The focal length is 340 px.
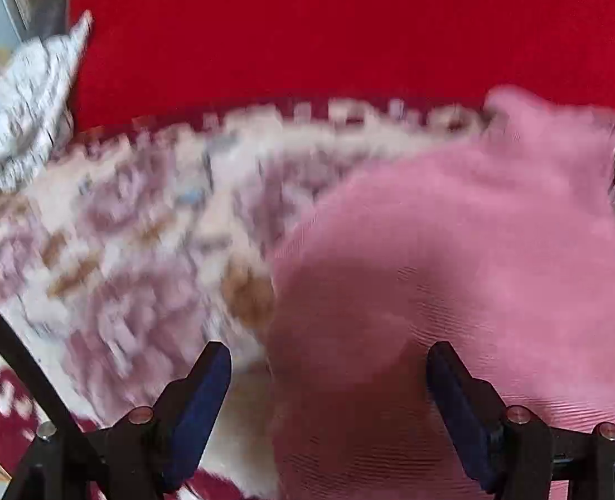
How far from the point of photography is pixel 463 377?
86 millimetres

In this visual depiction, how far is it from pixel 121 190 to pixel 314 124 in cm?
21.1

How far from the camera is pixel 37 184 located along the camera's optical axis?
39.4cm

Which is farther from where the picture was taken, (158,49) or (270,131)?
(158,49)

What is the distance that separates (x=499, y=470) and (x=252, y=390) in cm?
14.4

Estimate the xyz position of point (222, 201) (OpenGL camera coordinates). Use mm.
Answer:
(-65, 37, -255)

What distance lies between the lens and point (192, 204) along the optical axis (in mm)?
260

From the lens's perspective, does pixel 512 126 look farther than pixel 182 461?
Yes

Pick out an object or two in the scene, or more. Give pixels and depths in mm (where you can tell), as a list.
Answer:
- floral blanket (116, 237): 276 mm
- patterned white cloth (22, 109)

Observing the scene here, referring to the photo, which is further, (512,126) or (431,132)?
(431,132)

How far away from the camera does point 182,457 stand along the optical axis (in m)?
0.07

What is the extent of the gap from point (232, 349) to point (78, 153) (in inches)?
16.97

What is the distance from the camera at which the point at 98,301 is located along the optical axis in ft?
0.76

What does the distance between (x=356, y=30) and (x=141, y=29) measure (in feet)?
1.12

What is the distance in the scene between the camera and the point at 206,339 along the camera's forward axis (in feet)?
0.63

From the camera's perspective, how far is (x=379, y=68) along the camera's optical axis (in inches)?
14.36

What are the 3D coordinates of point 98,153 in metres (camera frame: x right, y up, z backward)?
(-0.294, 0.136, -0.402)

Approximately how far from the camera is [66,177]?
15.06 inches
